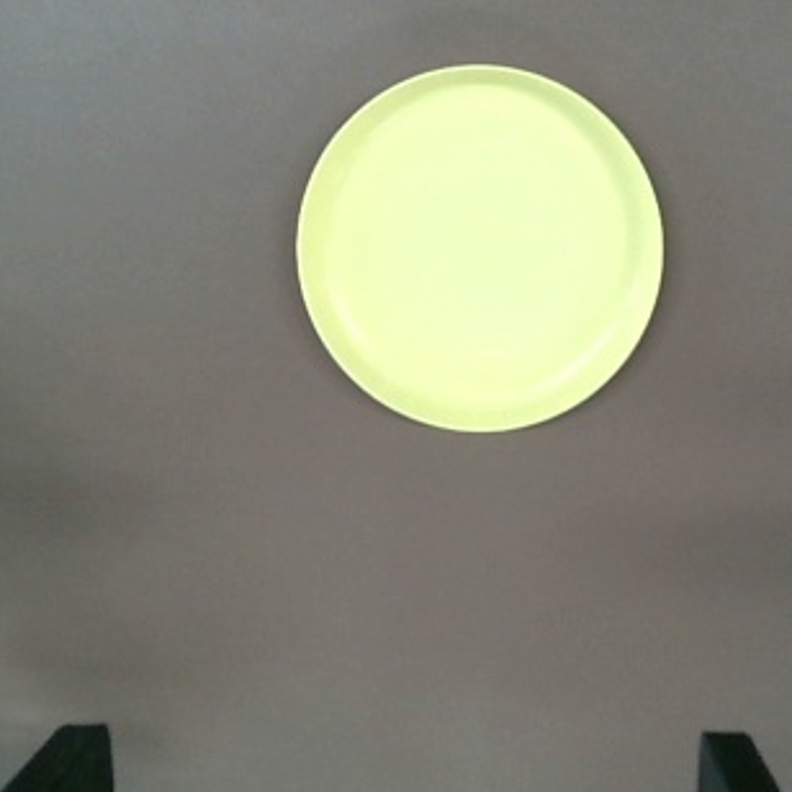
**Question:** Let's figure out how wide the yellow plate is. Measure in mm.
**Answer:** It's about 186 mm across.

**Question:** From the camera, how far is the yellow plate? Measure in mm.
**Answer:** That's 515 mm.

